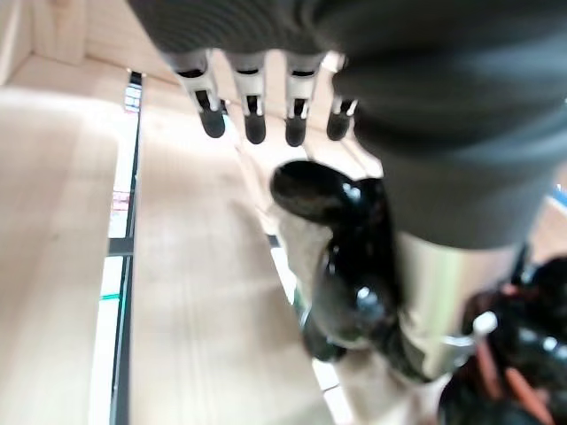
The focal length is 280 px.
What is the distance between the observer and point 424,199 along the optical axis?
65mm

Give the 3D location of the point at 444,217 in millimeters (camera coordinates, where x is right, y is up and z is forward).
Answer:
(36, 3, 65)

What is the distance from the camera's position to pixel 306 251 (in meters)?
0.104

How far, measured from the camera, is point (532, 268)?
3.50 inches

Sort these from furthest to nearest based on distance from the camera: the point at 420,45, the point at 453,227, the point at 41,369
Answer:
the point at 41,369, the point at 453,227, the point at 420,45

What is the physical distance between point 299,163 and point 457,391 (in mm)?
99

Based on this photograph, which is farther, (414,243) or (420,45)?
(414,243)

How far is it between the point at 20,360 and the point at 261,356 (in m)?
0.085

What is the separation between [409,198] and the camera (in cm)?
6.7

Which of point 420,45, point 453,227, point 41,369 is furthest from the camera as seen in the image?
point 41,369

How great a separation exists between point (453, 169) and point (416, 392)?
0.104m

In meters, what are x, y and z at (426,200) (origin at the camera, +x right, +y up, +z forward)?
(0.032, 0.006, 0.065)

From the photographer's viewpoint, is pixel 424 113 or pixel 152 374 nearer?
pixel 424 113

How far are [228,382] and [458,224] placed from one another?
102mm

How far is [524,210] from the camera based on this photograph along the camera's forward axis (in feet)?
0.199

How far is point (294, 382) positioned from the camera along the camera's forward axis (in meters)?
0.123

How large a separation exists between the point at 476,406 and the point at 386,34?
0.112m

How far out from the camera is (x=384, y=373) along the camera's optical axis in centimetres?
12.2

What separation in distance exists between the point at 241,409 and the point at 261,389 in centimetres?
1.1

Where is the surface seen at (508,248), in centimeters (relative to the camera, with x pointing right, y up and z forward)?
(5.3, -0.5, 6.8)

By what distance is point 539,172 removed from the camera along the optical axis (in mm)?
54

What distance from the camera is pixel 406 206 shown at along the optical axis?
0.229 ft

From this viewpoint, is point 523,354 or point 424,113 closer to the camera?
point 424,113
